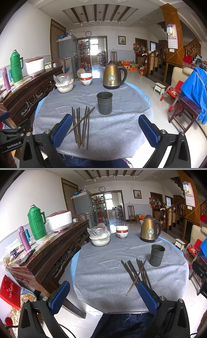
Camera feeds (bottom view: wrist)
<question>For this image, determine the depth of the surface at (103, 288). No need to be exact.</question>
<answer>33 centimetres</answer>
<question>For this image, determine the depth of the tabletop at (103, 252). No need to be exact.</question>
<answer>58 centimetres</answer>
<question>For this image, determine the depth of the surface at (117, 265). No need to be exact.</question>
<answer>44 centimetres</answer>
